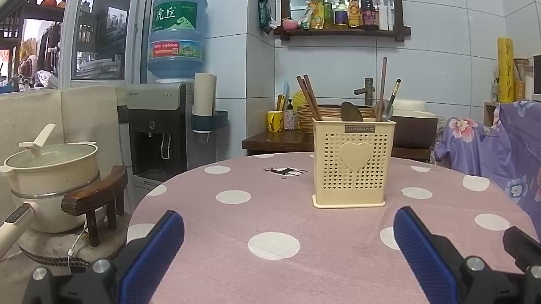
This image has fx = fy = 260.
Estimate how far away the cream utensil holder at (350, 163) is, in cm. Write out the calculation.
Actual size ≈ 13.4 cm
Edge pixels: (314, 163), (389, 163)
Size in the image = 389 - 314 = 75 px
Distance = focal length × actual size / size in the image = 260 × 13.4 / 75 = 46.5 cm
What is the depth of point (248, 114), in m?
1.200
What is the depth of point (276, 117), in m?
1.382
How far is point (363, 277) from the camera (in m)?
0.256
